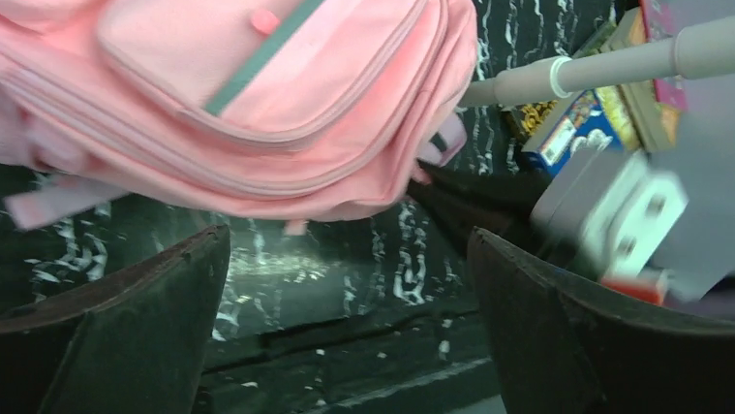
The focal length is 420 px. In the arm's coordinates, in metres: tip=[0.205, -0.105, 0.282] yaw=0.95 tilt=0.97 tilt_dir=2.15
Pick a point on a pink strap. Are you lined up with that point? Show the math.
Pink strap: at (63, 200)
Spot straight below the gripper: (259, 215)
Gap right in the image ≈ -0.116 m
Gap up in the image ≈ 0.006 m
Image right, in the arm's axes = (cos(yaw), sin(yaw)) = (cos(0.95), sin(0.95)) = (0.582, 0.813)
Image up, in the arm's axes = (-sin(yaw), cos(yaw)) = (-0.813, 0.582)
Move = gap right × image right + gap up × image up = -0.116 × (0.582, 0.813) + 0.006 × (-0.813, 0.582) = (-0.072, -0.091) m
New position = tip + move = (0.205, -0.105) + (-0.072, -0.091) = (0.133, -0.196) m
Distance to move = √((-0.072)² + (-0.091)²) = 0.116 m
Lined up (within 0.02 m)? 0.116 ≥ 0.02, so no
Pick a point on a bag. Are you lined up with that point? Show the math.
Bag: at (233, 81)
Spot straight below the gripper: (259, 215)
Gap right in the image ≈ -0.017 m
Gap up in the image ≈ 0.077 m
Image right, in the arm's axes = (cos(yaw), sin(yaw)) = (cos(0.95), sin(0.95)) = (0.582, 0.813)
Image up, in the arm's axes = (-sin(yaw), cos(yaw)) = (-0.813, 0.582)
Move = gap right × image right + gap up × image up = -0.017 × (0.582, 0.813) + 0.077 × (-0.813, 0.582) = (-0.072, 0.031) m
New position = tip + move = (0.205, -0.105) + (-0.072, 0.031) = (0.133, -0.074) m
Distance to move = √((-0.072)² + 0.031²) = 0.078 m
Lined up (within 0.02 m)? 0.078 ≥ 0.02, so no
